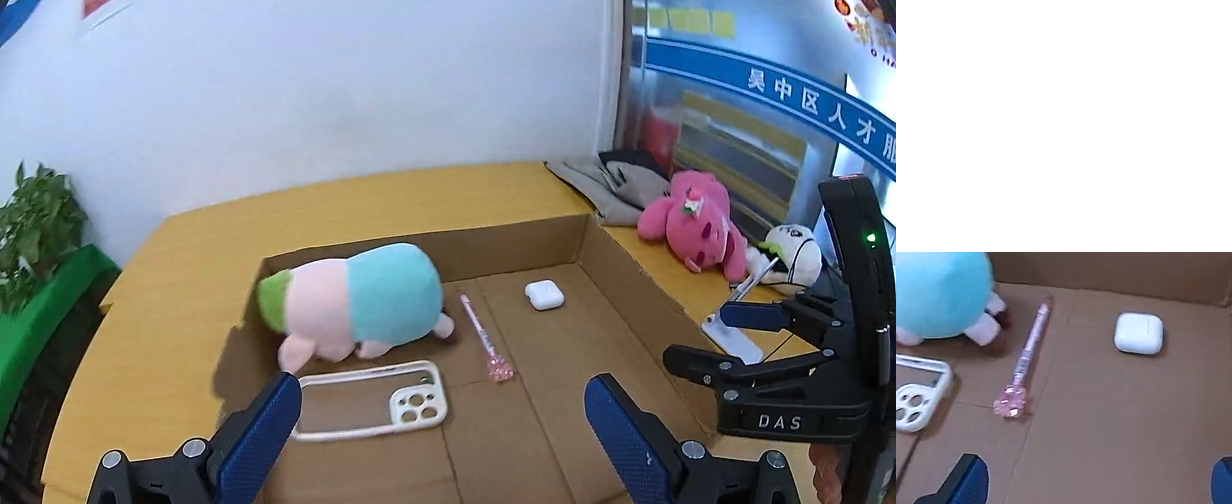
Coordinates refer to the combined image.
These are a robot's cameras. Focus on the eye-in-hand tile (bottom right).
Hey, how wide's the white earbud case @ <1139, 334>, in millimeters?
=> 46 mm
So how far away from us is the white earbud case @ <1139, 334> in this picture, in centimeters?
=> 33.5 cm
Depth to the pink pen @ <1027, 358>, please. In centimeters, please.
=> 33.0 cm
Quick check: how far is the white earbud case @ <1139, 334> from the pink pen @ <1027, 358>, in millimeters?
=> 103 mm
